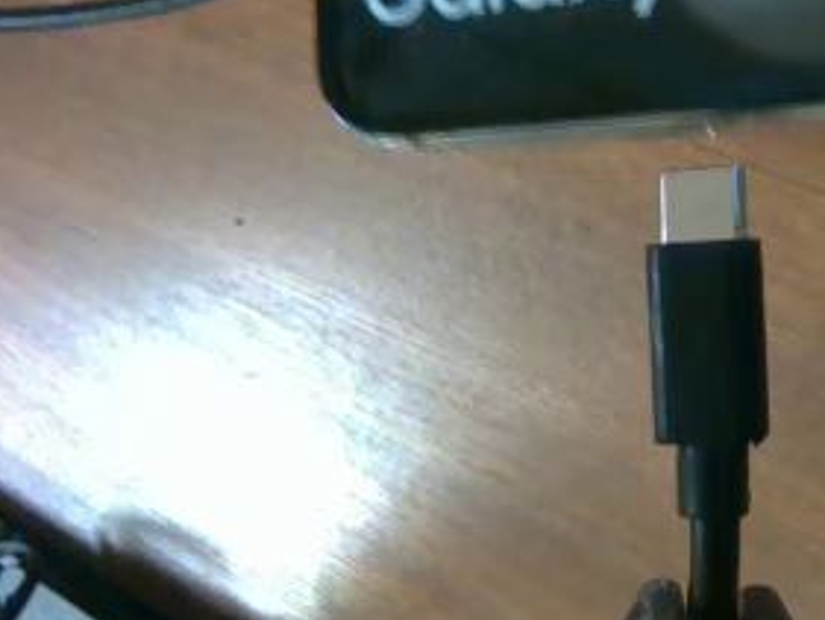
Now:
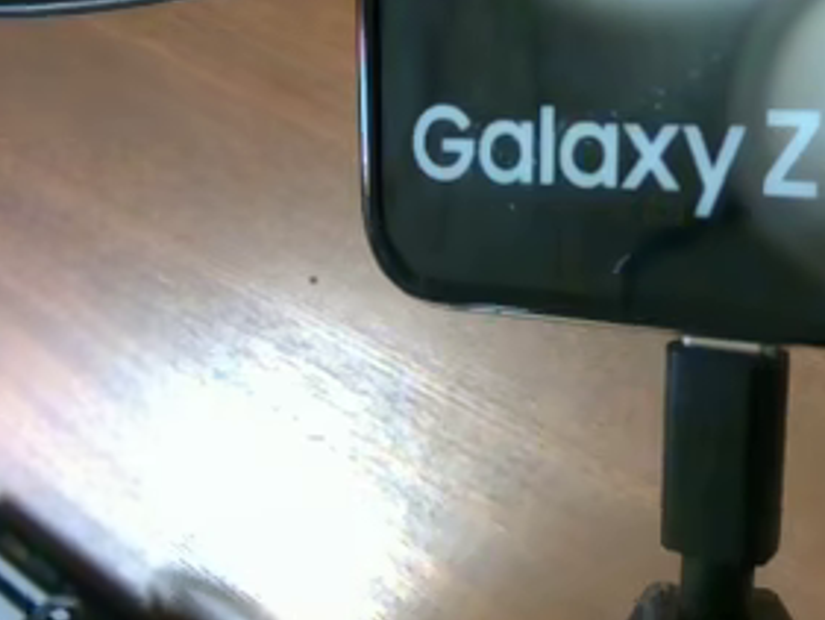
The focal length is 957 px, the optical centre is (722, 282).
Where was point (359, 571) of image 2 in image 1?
[307, 500]
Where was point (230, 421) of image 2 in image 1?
[166, 365]
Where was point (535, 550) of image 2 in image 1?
[468, 467]
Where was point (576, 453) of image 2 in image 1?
[502, 373]
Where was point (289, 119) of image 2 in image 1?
[204, 65]
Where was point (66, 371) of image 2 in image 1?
out of view
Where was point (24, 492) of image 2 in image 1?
out of view
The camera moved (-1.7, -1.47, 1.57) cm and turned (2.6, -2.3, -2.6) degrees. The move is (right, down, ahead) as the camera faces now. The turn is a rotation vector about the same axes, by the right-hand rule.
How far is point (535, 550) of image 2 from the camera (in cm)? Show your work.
Same point in image 1: (468, 467)
Lens distortion: small
Without the rotation = (468, 467) rotated by (-2.6, 2.3, 2.6) degrees = (497, 499)
Disparity in y = 499 - 550 = -51 px
Pixels from centre = 499 - 282 = 217 px
Depth = (focal length * move down - pixels from centre * move ahead) / disparity = (957 * (-1.47) - 217 * 1.57) / (-51) = (-1406.79 - 340.69) / (-51) = -1747.48 / (-51) = 34.3 cm
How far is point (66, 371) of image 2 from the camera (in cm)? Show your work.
Same point in image 1: out of view, so can't triangulate
Depth ~ 42.7 cm
